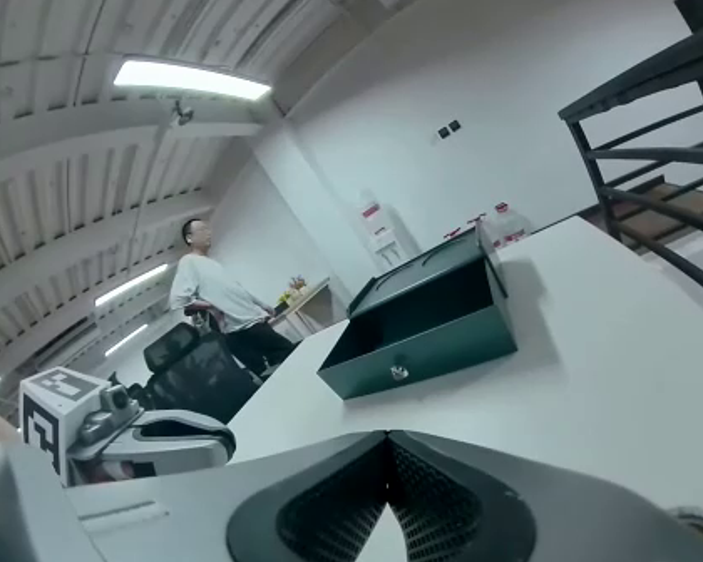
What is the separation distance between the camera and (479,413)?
0.165 metres

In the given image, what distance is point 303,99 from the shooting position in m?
2.686

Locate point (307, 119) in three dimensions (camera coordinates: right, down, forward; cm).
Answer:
(-55.2, -190.1, 277.4)

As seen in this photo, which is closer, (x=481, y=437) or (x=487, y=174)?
(x=481, y=437)

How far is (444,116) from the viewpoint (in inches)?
84.16

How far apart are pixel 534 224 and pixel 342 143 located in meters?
2.200

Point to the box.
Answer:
(424, 330)

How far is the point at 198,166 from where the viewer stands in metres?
3.189

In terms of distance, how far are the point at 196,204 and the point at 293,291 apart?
2.089 metres

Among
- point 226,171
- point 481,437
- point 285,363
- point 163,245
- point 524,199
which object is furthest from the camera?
point 163,245

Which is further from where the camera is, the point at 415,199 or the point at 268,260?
the point at 268,260

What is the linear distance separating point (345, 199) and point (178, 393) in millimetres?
2472

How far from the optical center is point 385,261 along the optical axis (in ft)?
8.126

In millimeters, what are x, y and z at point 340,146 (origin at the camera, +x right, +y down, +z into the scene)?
(-145, -1513, 2720)

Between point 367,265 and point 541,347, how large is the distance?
2.857 metres

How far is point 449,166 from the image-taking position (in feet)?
7.517

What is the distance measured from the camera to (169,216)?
320.3cm

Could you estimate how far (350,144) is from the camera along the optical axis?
2665 mm
